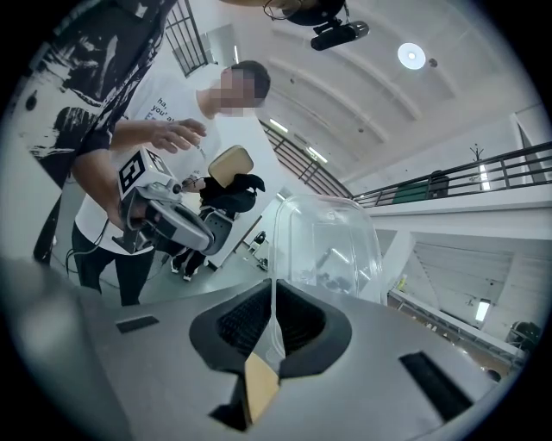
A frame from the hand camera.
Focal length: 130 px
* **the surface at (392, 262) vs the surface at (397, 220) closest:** The surface at (392, 262)
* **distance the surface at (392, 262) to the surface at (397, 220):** 71cm
